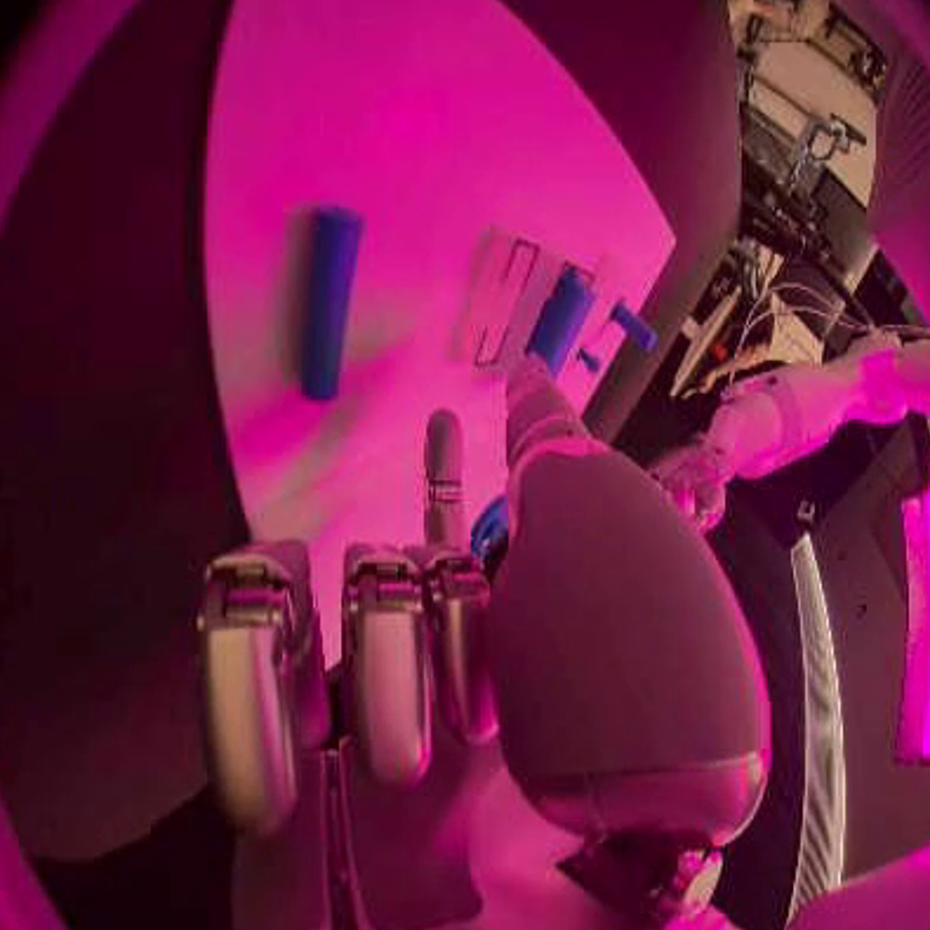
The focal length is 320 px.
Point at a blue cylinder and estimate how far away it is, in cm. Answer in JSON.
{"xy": [333, 236], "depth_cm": 6.5}
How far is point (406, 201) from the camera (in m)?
0.085
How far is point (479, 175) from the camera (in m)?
0.096
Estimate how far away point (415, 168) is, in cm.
7.9
